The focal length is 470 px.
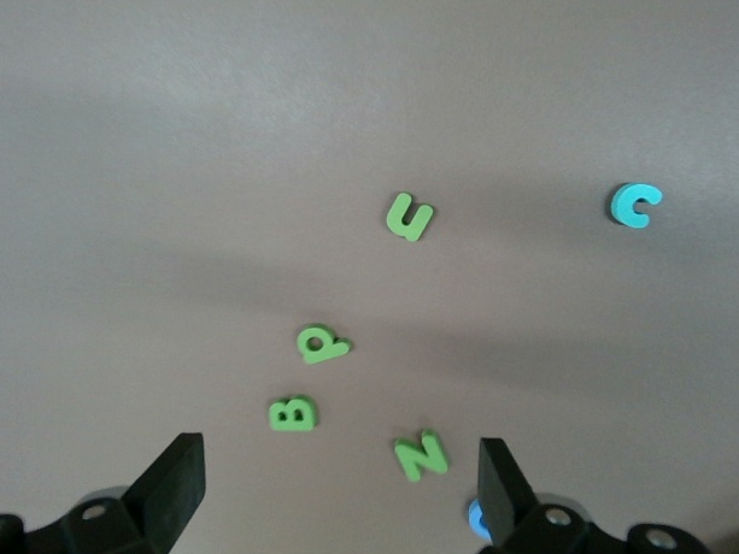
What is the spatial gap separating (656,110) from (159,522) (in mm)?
298

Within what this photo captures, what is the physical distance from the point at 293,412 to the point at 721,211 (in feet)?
0.966

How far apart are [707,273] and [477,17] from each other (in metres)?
0.201

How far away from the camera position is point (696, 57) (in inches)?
9.76

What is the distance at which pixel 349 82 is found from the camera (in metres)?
0.272

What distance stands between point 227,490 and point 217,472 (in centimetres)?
1.7

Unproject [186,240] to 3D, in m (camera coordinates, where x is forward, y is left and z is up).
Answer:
(0.310, 0.122, 0.024)

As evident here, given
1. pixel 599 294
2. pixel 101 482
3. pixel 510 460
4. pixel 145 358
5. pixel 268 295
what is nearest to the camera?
pixel 510 460

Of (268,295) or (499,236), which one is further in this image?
(268,295)

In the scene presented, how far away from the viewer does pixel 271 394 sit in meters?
0.333

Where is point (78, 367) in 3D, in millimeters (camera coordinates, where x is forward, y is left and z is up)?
(346, 217, -68)

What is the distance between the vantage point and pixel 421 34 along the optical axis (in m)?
0.261

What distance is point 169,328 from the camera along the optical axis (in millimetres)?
329

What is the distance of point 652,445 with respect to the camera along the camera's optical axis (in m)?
0.309

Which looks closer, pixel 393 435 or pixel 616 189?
pixel 616 189

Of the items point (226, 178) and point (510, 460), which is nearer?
point (510, 460)

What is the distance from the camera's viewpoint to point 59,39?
0.285 metres

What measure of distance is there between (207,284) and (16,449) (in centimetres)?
23.0

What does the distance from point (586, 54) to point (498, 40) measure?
0.158 ft

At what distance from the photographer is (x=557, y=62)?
25.6cm

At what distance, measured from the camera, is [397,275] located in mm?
299

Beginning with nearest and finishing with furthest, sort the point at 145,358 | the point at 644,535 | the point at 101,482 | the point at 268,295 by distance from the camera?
the point at 644,535 < the point at 268,295 < the point at 145,358 < the point at 101,482

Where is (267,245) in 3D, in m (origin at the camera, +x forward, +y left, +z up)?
(0.304, 0.067, 0.021)
